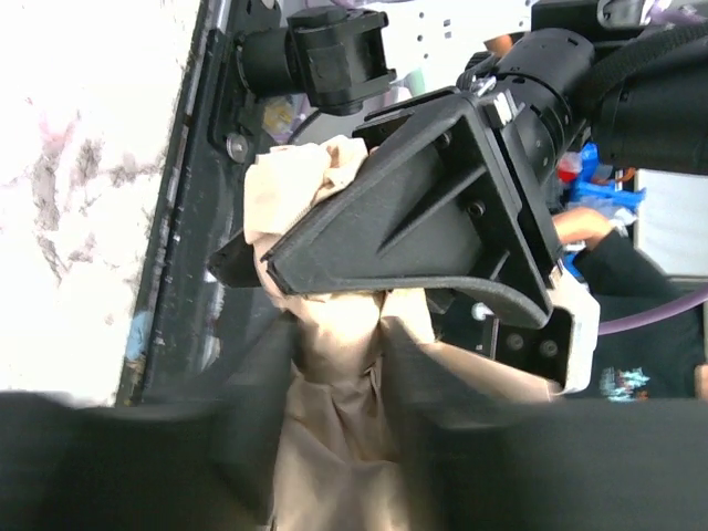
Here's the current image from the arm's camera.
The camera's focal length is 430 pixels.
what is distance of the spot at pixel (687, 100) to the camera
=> Approximately 17.3 cm
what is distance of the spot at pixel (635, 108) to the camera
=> Approximately 18.5 cm
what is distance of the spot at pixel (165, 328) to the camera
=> Approximately 36.7 cm
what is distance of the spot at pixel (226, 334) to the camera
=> Approximately 43.9 cm
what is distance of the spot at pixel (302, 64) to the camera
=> Approximately 38.4 cm
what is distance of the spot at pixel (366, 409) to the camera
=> Approximately 12.9 cm
